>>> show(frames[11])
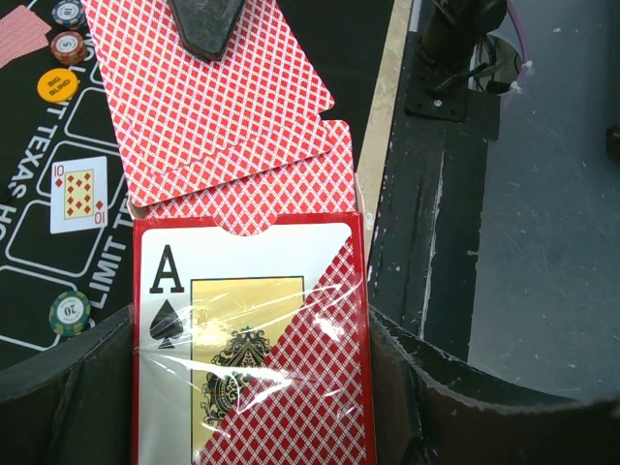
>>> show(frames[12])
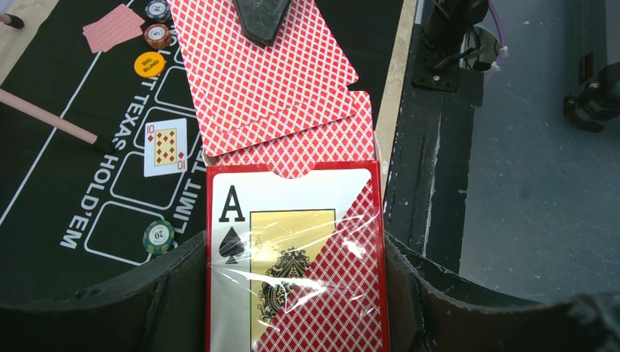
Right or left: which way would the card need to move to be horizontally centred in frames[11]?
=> right
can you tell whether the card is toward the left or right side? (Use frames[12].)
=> left
